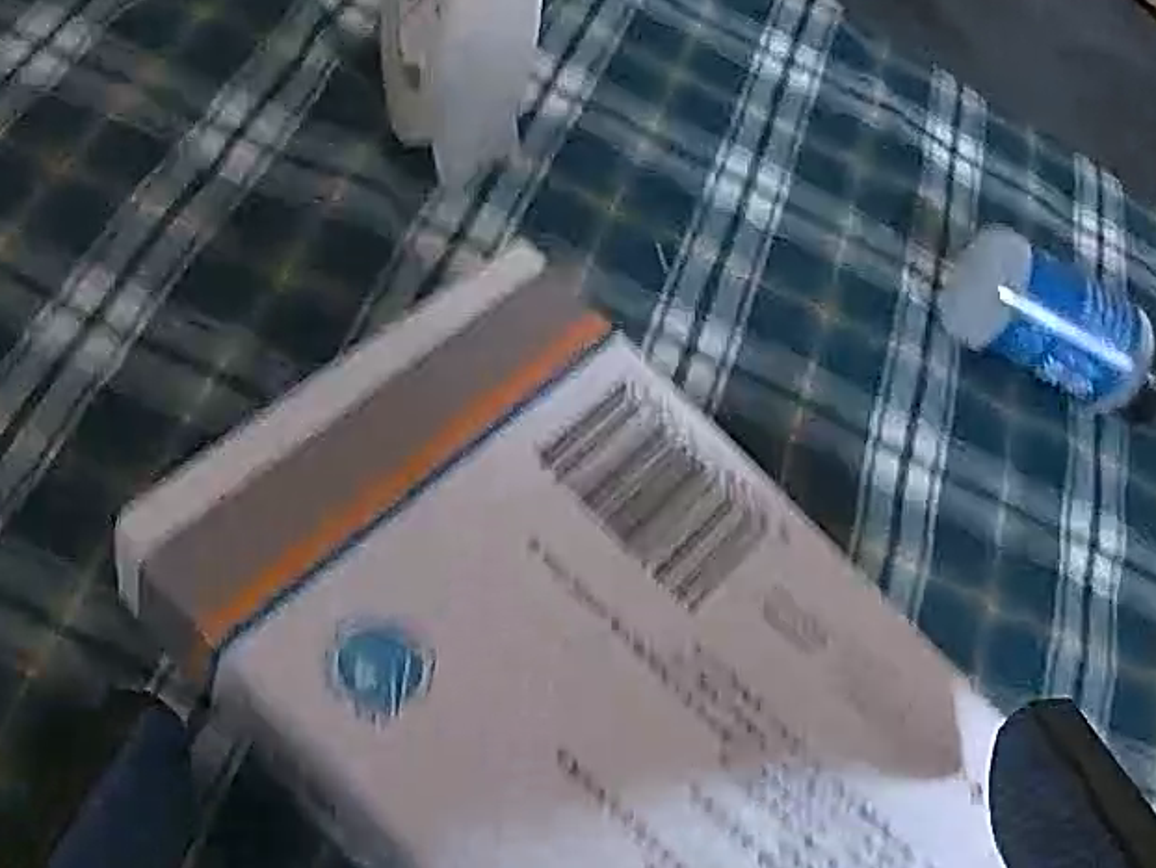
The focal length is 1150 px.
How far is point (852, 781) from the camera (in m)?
0.120
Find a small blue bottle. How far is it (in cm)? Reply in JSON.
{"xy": [1021, 302], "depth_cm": 17.5}
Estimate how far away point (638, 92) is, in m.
0.195
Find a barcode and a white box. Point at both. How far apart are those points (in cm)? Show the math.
Barcode: pixel (617, 452), depth ≈ 13.1 cm
White box: pixel (617, 729), depth ≈ 11.4 cm
Difference across the image ≈ 2.8 cm
Depth difference = 13.1 - 11.4 = 1.7 cm
Straight-line distance = √(difference across the image² + depth difference²) = √(2.8² + 1.7²) = 3.3 cm
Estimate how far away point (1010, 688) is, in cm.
15.7
